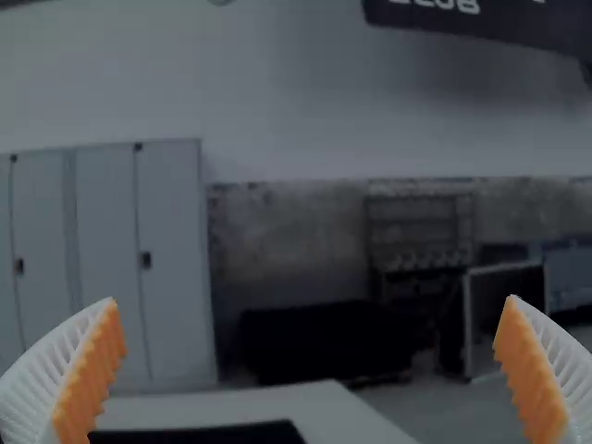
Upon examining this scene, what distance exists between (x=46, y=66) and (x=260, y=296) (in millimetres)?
2693

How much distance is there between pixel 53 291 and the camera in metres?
3.26

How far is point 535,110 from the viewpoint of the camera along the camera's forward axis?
4.80 metres

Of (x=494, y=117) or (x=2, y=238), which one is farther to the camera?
(x=494, y=117)

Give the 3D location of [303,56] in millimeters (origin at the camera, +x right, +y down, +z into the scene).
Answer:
(9, -1495, 4168)

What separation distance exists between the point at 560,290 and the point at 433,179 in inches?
61.42

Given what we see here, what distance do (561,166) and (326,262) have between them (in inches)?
112.97

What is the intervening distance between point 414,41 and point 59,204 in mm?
3434

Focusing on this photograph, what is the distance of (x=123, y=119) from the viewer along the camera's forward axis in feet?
12.39

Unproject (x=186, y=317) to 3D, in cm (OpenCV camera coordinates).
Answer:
(-82.2, 60.8, 350.3)

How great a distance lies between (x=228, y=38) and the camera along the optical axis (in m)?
4.00

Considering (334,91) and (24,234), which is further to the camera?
(334,91)

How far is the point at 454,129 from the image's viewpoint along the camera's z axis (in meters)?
4.53

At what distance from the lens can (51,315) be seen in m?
3.25

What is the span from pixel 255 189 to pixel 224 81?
3.046 feet

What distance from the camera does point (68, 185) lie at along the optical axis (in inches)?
130.09

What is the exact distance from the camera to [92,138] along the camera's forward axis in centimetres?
370.5

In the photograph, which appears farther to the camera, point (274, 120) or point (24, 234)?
point (274, 120)

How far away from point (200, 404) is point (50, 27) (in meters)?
3.83

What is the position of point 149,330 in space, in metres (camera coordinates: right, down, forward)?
(-1.089, 0.703, 3.438)

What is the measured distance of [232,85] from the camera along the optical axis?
4015 mm
